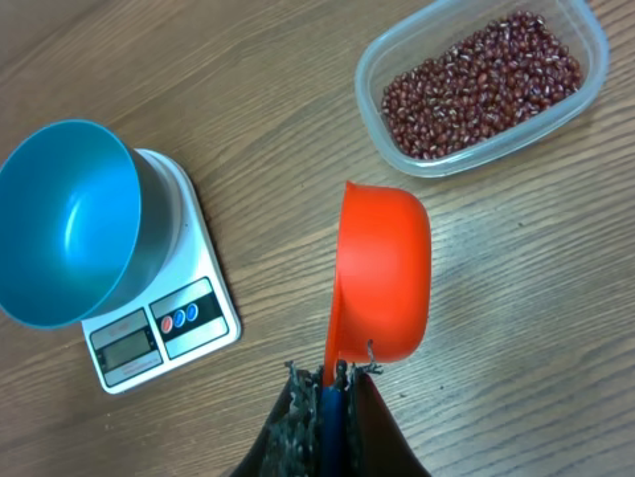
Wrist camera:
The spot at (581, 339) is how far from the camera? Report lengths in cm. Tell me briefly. Roughly 29.9 cm from the viewpoint.
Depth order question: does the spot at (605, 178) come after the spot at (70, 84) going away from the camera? No
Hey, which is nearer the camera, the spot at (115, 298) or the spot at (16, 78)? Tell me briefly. The spot at (115, 298) is closest.
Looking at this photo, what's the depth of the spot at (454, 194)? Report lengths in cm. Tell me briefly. Somewhere near 34.6 cm.
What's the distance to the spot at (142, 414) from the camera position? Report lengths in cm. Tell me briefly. Depth: 41.6 cm.
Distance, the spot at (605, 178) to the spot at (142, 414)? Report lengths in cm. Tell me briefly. They're about 45.0 cm apart.
